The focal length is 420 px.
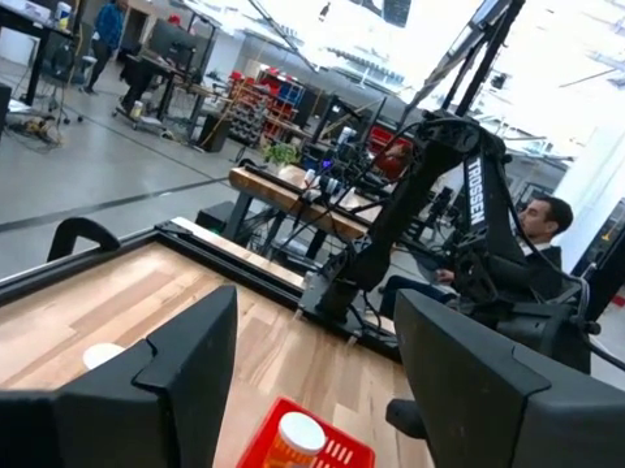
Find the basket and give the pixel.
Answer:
[344, 450]

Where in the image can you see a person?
(542, 224)

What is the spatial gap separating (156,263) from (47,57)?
185.07 inches

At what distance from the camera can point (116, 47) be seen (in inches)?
184.92

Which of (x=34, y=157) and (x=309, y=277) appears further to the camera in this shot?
(x=34, y=157)

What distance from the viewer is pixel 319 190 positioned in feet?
6.155

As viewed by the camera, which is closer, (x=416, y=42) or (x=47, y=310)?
(x=47, y=310)

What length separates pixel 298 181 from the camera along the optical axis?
2.125 m

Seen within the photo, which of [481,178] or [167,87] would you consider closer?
[481,178]

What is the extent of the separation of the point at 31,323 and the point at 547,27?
16.733ft

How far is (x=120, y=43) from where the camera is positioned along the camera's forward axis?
4739 mm

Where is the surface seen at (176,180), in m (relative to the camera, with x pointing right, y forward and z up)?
(-1.493, 4.528, 0.590)

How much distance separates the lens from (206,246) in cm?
85.1

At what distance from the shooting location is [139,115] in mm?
5165

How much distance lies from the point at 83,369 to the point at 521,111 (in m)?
5.135

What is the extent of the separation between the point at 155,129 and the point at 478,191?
5536 millimetres

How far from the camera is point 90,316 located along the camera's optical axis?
51.5 cm

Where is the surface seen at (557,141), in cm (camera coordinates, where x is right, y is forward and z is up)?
(264.2, 472.1, 100.5)

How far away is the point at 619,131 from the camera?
4.147 meters
